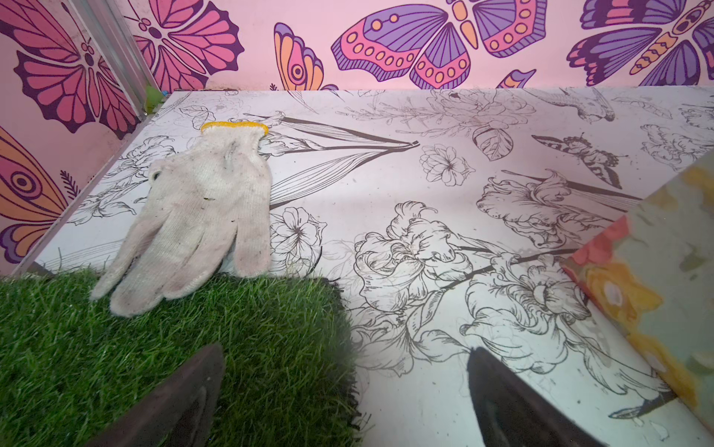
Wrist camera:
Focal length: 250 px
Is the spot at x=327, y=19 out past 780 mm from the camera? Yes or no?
No.

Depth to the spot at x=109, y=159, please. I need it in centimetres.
Around 33.1 cm.

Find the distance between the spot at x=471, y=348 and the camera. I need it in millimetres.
Around 161 mm.

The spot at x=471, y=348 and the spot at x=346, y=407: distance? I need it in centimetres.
Around 8.7 cm.

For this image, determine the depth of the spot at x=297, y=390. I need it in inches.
Around 5.4 in.

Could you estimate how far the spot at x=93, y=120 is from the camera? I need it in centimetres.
Around 31.3 cm.

